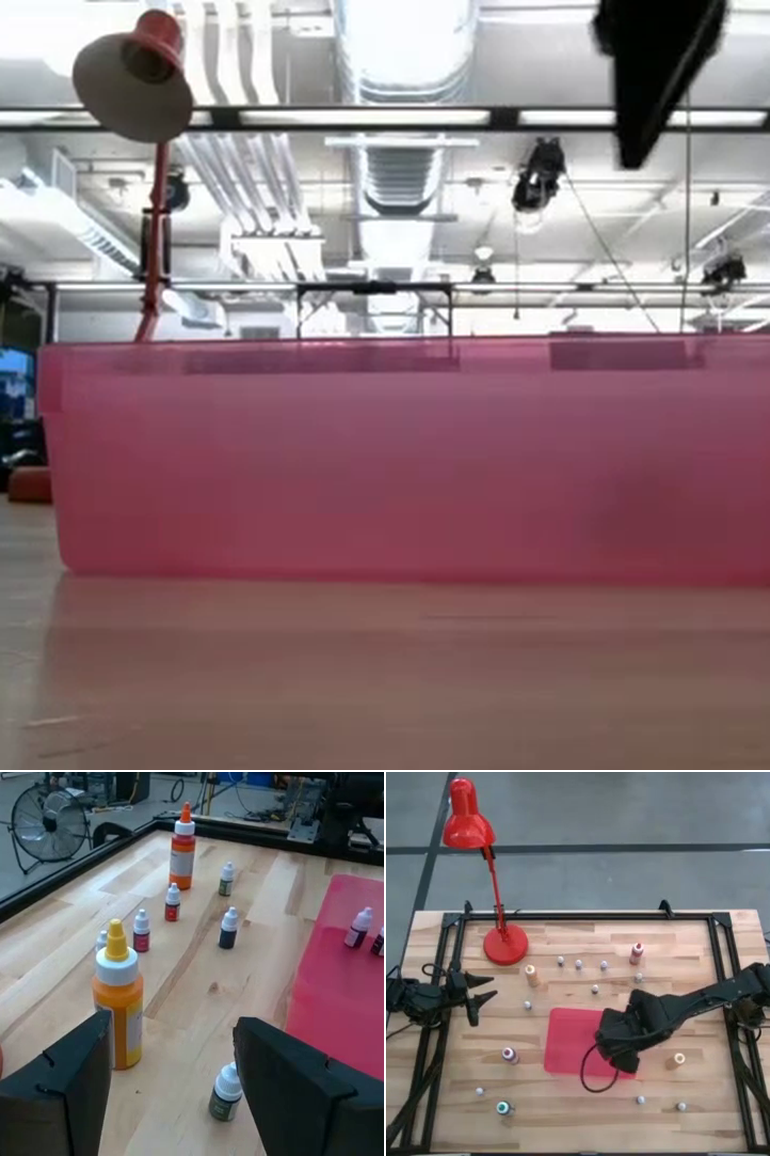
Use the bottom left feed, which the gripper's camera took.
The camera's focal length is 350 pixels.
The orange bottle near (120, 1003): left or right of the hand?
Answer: Left.
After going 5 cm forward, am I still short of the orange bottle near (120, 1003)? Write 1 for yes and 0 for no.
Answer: 1
